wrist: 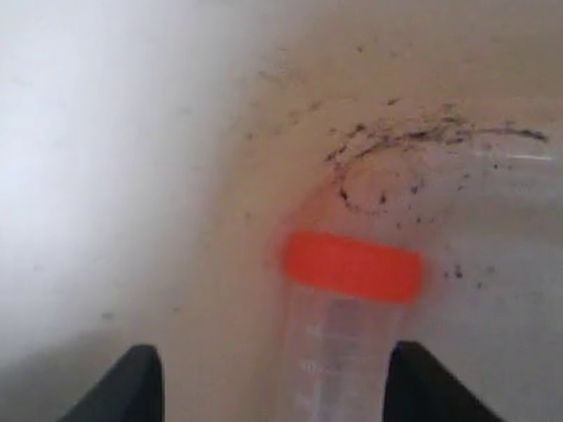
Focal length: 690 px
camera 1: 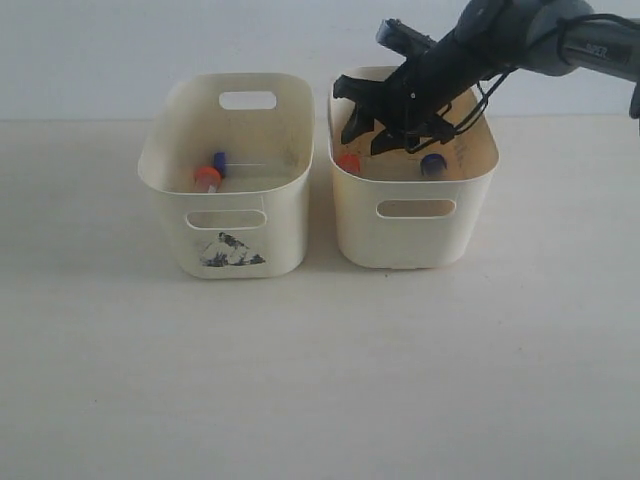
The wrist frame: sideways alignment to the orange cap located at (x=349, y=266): Right by 0.018 meters
